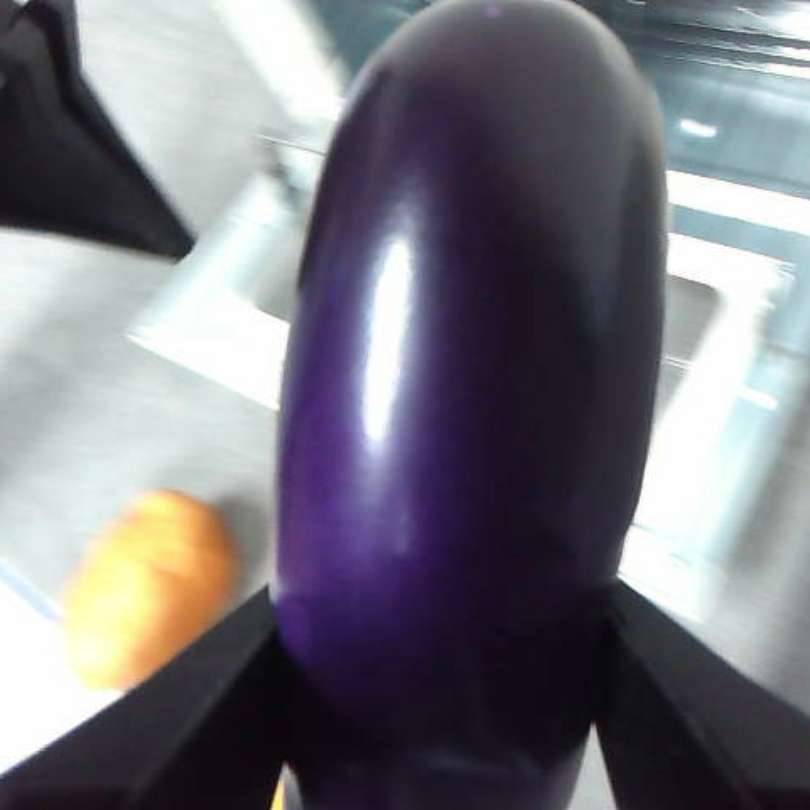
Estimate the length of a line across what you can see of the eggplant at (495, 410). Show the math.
Real size ≈ 4.3 cm
Opposite edges: (284, 391), (650, 424)
Size in the image = sqrt((650 - 284)^2 + (424 - 391)^2) = 367 px
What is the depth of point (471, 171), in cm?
7.6
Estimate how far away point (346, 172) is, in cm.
8.1
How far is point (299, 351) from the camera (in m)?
0.085
